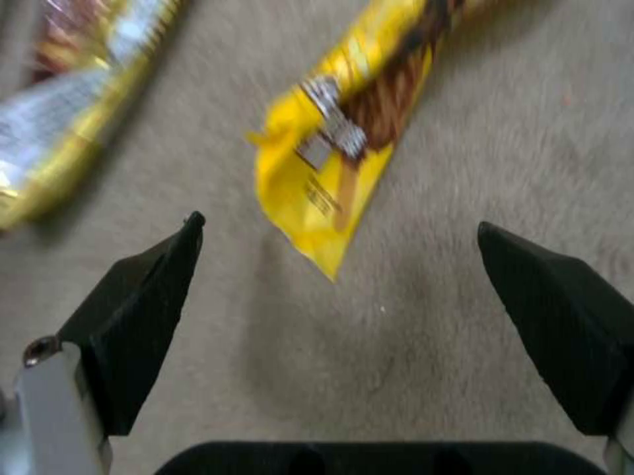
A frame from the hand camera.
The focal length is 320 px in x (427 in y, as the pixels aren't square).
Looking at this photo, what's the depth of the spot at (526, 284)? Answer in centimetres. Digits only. 9.5
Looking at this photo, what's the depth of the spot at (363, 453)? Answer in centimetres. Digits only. 5.0
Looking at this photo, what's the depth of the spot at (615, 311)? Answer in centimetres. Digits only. 7.5
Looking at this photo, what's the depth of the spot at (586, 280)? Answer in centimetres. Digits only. 8.4
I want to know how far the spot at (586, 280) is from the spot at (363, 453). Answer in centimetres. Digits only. 7.4
